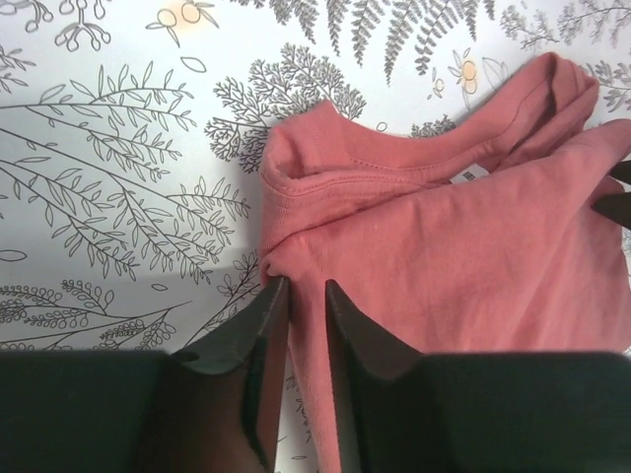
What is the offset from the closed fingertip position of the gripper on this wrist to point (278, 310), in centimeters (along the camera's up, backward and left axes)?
(-0.1, 4.3, 0.7)

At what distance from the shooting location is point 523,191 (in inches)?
7.08

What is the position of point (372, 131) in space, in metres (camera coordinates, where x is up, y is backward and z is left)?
(0.050, -0.177, -0.029)

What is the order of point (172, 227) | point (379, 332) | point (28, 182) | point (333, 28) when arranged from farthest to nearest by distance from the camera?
point (333, 28) → point (172, 227) → point (28, 182) → point (379, 332)

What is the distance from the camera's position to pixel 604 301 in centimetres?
25.5

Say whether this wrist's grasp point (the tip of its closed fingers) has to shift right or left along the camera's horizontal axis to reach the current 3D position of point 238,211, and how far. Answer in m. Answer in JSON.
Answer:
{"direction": "left", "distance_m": 0.027}

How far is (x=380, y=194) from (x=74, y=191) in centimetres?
12.1

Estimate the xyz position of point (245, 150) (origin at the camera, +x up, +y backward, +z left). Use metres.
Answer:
(0.036, -0.155, 0.025)

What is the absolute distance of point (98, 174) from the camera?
131mm

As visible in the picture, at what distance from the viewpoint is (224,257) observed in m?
0.157

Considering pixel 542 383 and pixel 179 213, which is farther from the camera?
pixel 179 213

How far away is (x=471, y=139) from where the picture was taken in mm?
208

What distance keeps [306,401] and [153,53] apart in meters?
0.144

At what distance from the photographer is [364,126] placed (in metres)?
0.181

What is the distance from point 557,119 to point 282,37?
175mm

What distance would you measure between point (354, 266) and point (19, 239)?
0.121 m

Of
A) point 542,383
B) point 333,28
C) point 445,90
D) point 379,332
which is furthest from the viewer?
point 445,90

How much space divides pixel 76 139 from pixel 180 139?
0.111 feet

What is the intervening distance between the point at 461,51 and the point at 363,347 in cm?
18.9

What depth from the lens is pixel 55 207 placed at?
12.6cm

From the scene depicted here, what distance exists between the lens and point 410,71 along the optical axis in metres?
0.190

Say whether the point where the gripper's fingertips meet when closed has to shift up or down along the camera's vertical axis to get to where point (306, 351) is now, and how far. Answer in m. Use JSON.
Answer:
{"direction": "down", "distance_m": 0.027}

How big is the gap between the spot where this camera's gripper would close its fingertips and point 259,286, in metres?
0.026

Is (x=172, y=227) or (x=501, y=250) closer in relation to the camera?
(x=172, y=227)

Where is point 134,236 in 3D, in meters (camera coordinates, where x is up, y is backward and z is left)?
(0.001, -0.139, 0.063)

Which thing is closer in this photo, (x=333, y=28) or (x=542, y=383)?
(x=542, y=383)

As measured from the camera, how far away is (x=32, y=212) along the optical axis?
0.123 metres
